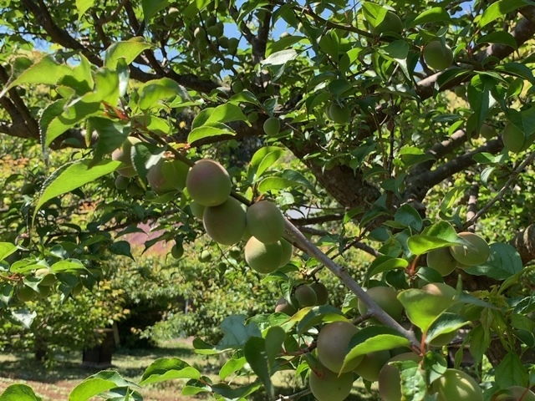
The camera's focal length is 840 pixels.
(1) Tell me the distance between the green leaf at (x=73, y=179) and the green plum fruit at (x=336, y=346).
Solution: 220 millimeters
(2) Which of these is closer to the viewer: the spot at pixel (x=506, y=263) or the green plum fruit at (x=336, y=346)?
Solution: The green plum fruit at (x=336, y=346)
(3) Would you say the green leaf at (x=73, y=179) lies more than 1000 millimeters from where the camera is?
Solution: No
